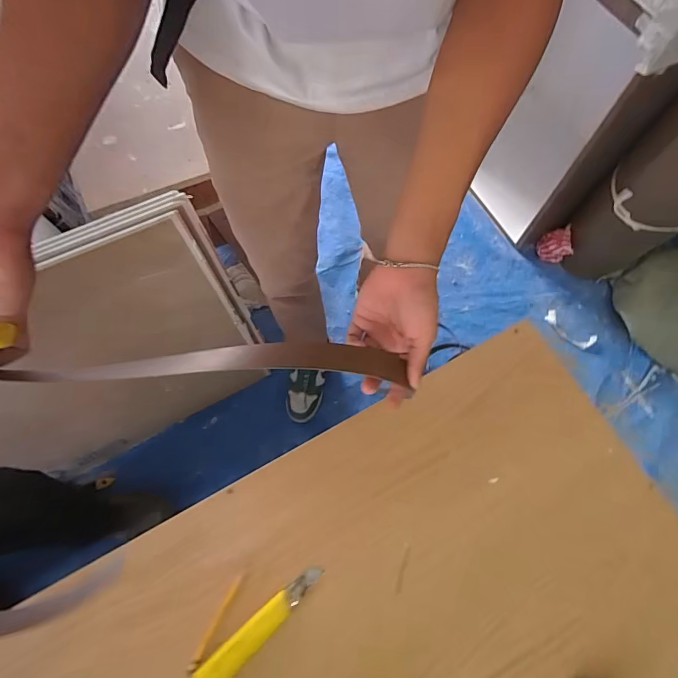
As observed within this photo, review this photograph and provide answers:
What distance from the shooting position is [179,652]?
485 millimetres

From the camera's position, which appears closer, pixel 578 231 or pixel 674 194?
pixel 674 194

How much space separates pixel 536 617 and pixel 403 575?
0.17 metres

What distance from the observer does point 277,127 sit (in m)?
0.51

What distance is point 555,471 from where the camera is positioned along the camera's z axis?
0.54 metres

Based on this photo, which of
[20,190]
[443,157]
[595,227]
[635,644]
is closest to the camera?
[20,190]

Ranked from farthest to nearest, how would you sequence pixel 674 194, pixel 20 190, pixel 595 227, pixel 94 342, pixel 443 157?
pixel 595 227, pixel 674 194, pixel 94 342, pixel 443 157, pixel 20 190

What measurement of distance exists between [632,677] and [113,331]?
89.5 centimetres

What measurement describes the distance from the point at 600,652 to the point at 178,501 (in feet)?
3.22

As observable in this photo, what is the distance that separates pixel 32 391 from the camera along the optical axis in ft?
2.98

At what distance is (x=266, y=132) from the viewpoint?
51.5 centimetres

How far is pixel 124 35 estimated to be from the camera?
12.93 inches

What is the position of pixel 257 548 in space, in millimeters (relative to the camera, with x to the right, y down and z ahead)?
(-99, 261, 513)

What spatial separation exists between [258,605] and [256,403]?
0.71 meters

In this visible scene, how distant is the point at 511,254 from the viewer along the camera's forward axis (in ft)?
4.46

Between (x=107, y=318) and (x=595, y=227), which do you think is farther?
(x=595, y=227)

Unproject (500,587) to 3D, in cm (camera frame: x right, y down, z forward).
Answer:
(20.6, 31.3, 49.5)

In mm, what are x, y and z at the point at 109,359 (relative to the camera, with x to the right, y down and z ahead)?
(-396, 34, 727)

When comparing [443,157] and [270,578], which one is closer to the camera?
[443,157]

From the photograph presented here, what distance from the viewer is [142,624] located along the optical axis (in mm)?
493

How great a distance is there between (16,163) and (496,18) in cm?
37.3

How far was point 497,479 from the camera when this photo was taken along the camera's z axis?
1.776ft

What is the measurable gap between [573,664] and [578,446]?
257mm
